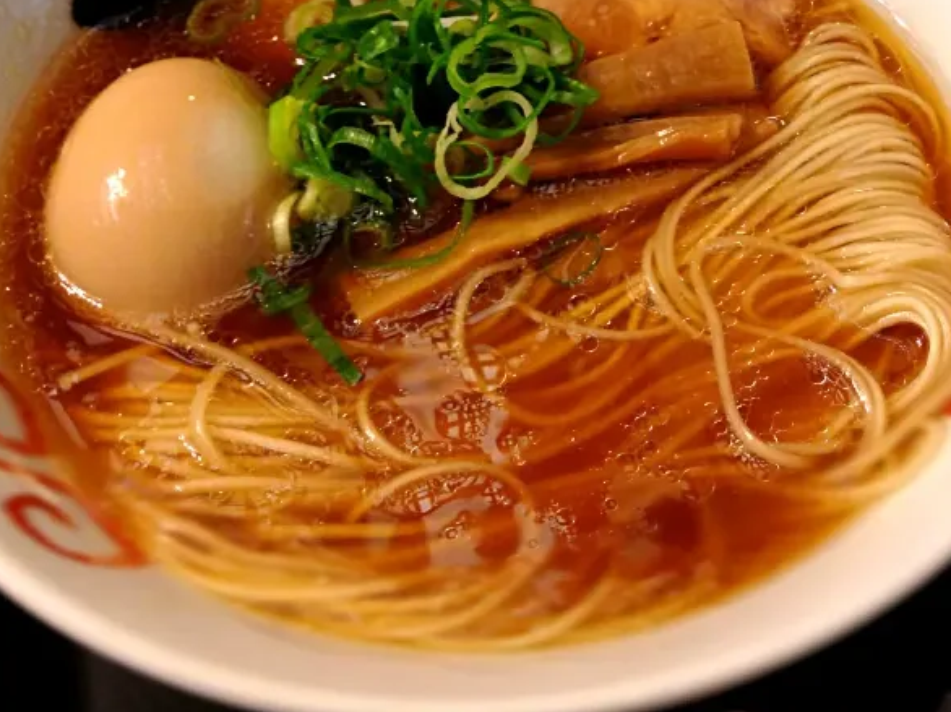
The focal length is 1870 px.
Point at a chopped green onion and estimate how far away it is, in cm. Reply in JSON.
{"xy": [421, 88], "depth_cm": 32.4}
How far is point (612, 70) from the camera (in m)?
0.341
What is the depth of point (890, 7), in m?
0.362
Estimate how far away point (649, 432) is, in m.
0.310
